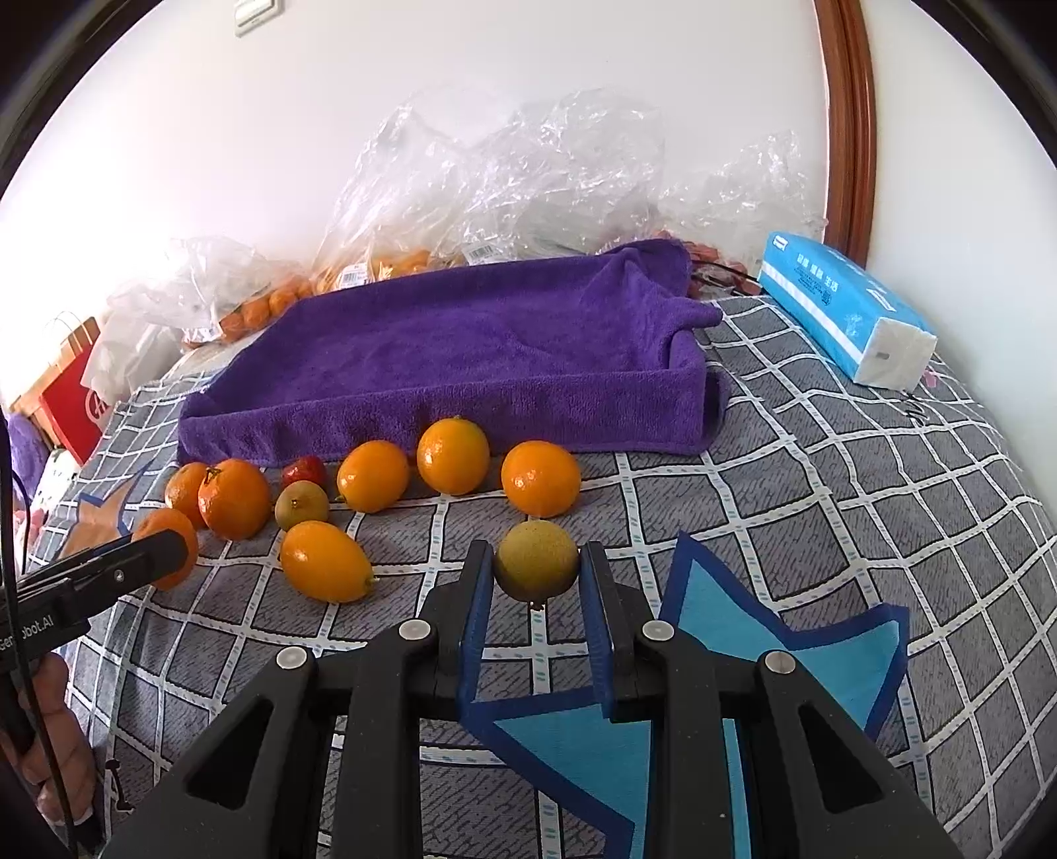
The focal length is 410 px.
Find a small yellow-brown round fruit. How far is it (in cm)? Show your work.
Position in the image: (537, 559)
Edges: (506, 592), (566, 532)
Apparent span = √((566 - 506)² + (592 - 532)²) = 85 px
Real span ≈ 2.4 cm
Depth = focal length · real span / apparent span = 410 · 2.4 / 85 = 11.6 cm
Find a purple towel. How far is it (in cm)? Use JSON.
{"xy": [581, 353], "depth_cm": 26.3}
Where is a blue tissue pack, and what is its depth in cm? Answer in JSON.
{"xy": [864, 326], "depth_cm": 19.0}
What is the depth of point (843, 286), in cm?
20.5
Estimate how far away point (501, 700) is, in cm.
11.1
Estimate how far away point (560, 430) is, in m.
0.19
